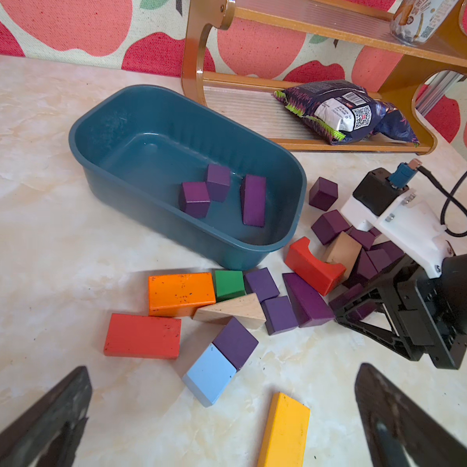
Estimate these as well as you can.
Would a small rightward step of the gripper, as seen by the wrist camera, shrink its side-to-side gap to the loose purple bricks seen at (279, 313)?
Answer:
yes
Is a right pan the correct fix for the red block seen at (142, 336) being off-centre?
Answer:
no
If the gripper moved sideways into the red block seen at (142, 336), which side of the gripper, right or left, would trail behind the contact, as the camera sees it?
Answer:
right
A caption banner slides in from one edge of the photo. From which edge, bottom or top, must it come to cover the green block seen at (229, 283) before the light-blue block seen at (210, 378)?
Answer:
top
